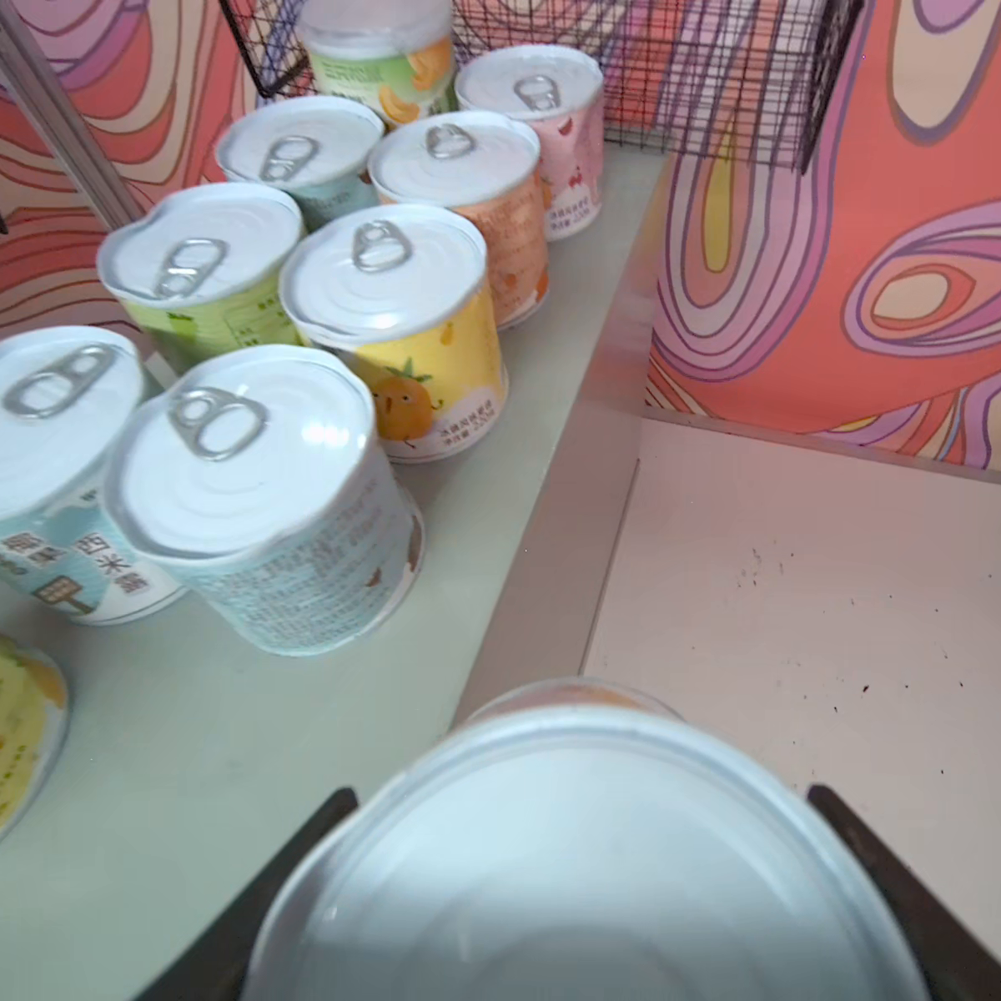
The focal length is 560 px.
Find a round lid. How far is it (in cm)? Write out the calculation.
Location: (456, 158)
Edge pixels: (371, 173), (539, 145)
Apparent span = sqrt((539 - 371)^2 + (173 - 145)^2) = 170 px
Physical span ≈ 7.5 cm
Depth = focal length * physical span / apparent span = 560 * 7.5 / 170 = 24.7 cm
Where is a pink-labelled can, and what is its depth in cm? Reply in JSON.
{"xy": [540, 85], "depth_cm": 28.4}
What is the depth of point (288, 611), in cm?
16.8
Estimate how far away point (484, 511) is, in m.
0.22
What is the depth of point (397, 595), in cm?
19.9
